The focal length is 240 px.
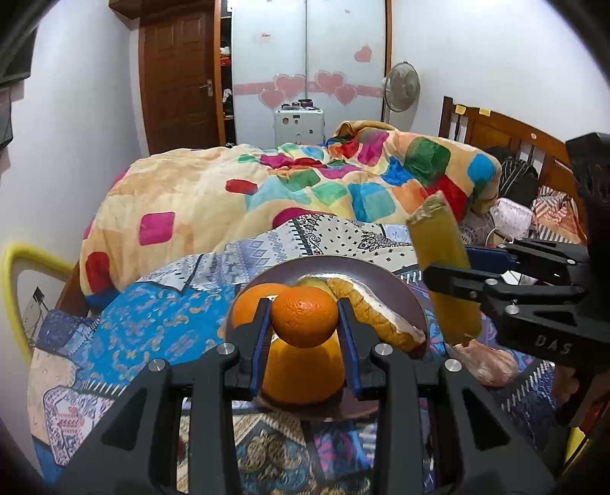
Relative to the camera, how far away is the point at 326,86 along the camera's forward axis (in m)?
1.67

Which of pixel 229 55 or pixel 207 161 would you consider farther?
pixel 229 55

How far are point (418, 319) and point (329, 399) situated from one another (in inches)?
4.52

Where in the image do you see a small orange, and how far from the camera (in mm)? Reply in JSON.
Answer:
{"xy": [305, 318], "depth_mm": 98}

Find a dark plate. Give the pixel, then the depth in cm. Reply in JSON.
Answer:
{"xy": [403, 293], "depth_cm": 23.4}

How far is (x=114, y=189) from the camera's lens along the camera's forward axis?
494 millimetres

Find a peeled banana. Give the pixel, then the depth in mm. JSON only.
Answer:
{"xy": [376, 313], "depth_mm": 180}

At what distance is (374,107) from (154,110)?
225.5 centimetres

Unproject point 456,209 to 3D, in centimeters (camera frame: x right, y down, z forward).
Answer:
(39.6, -9.6, 52.2)

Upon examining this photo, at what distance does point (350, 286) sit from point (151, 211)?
48.5cm

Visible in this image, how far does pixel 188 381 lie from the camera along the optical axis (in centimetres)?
5.8

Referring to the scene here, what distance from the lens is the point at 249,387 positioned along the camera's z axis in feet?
0.20

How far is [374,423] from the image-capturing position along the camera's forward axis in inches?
5.56

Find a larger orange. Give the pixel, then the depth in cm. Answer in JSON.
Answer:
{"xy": [300, 374], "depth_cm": 12.9}

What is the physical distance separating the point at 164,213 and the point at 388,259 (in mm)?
466

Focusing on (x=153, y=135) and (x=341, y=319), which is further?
(x=153, y=135)

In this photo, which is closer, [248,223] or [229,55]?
[248,223]

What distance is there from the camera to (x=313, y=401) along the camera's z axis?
0.454 ft

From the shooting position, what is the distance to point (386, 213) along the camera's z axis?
526 millimetres

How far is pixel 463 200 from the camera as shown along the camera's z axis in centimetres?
51.0

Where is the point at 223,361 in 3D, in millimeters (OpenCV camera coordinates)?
(-28, 39, 68)

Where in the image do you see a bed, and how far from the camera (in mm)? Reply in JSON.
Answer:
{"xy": [198, 259], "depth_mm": 392}
